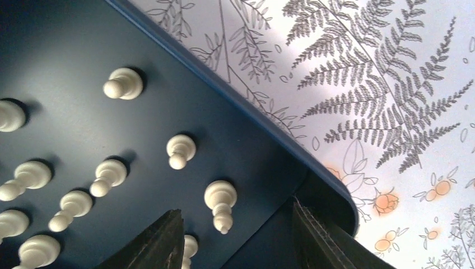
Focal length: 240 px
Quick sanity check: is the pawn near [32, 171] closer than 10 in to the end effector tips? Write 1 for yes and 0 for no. 1
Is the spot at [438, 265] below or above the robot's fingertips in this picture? below
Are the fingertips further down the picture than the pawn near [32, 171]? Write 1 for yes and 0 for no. 1
